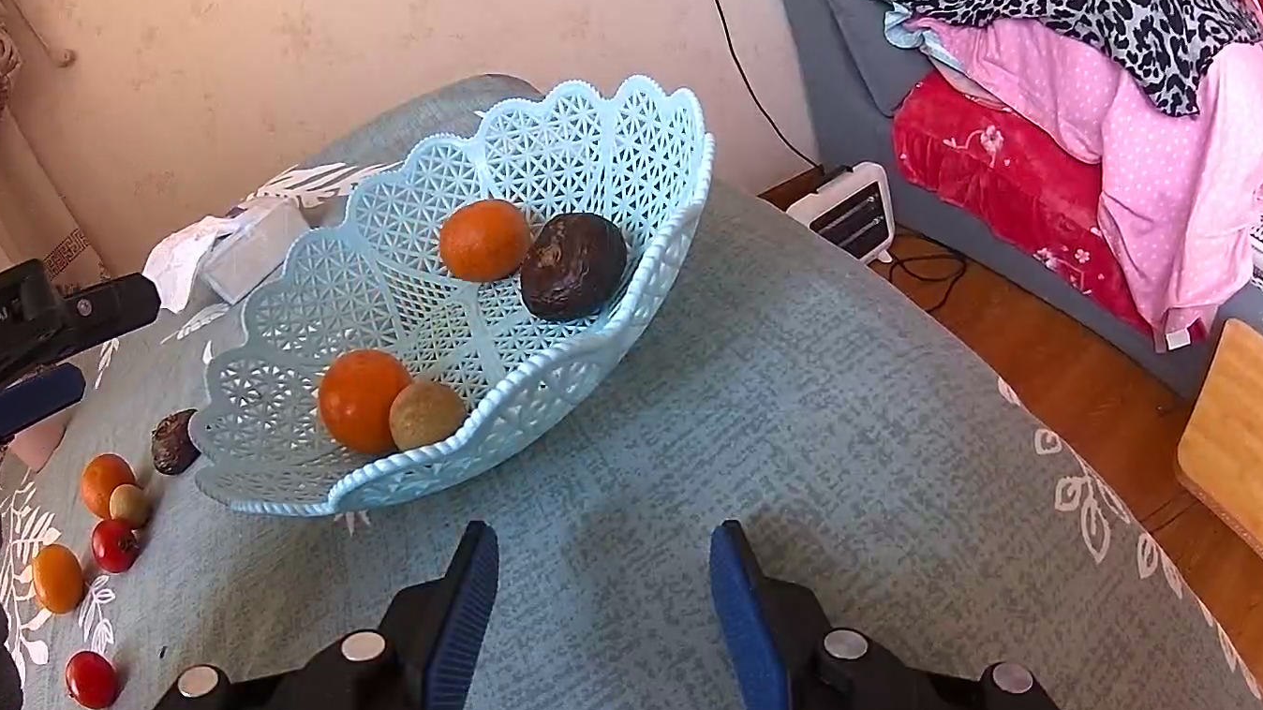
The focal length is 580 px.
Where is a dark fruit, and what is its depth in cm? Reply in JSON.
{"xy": [576, 258], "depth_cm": 18.9}
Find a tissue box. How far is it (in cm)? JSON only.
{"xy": [248, 254], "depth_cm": 37.8}
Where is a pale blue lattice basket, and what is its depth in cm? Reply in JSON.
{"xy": [629, 156], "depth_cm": 21.6}
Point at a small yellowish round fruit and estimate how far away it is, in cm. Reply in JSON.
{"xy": [430, 410], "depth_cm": 17.4}
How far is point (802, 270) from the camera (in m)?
0.180
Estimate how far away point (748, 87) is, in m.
1.281
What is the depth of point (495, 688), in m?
0.124
